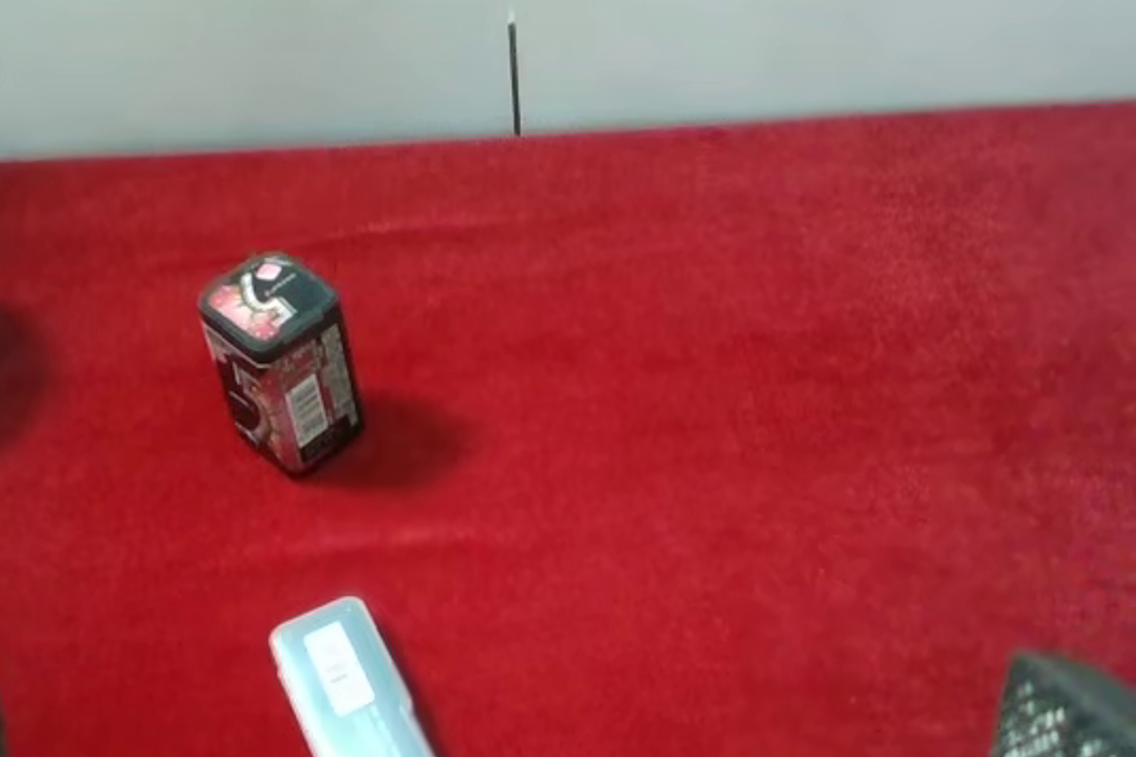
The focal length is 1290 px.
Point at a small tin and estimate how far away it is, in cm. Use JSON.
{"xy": [273, 320], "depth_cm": 46.5}
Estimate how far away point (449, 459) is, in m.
0.518
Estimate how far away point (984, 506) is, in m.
0.490
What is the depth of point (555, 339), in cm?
55.8
